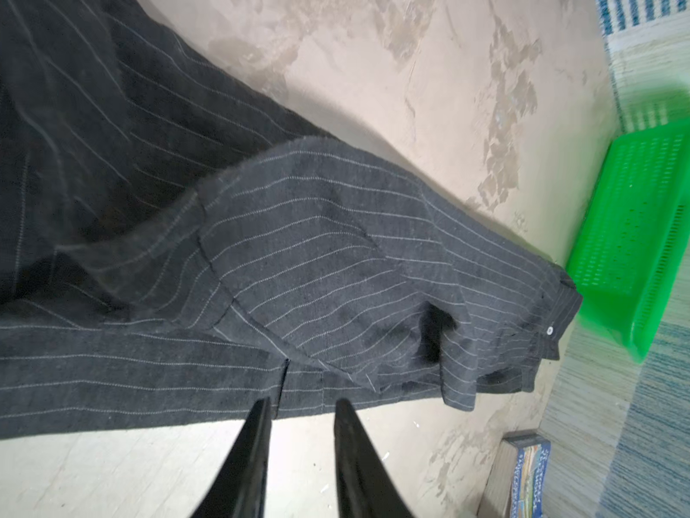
Question: Is the point at (x=544, y=495) further back in the scene than the point at (x=426, y=334)? Yes or no?
Answer: yes

Question: Is the point at (x=156, y=326) further back in the scene than the point at (x=400, y=392)? Yes or no?
Answer: no

Question: Is the point at (x=478, y=115) further back in the scene than the point at (x=391, y=137)? Yes or no?
Answer: yes

Question: In this picture, how far from the camera is the point at (x=126, y=413)? Round it. Tell me briefly.
Answer: Roughly 0.13 m from the viewpoint.

Question: How far is the point at (x=126, y=413) away from the point at (x=391, y=137)? Round it. Tell me briefly.
Answer: Roughly 0.24 m in a straight line.

Question: Not the pixel distance, the real one: how far is the point at (x=400, y=392) from the point at (x=478, y=115)? Round it. Tell me briefly.
Answer: Close to 0.26 m.

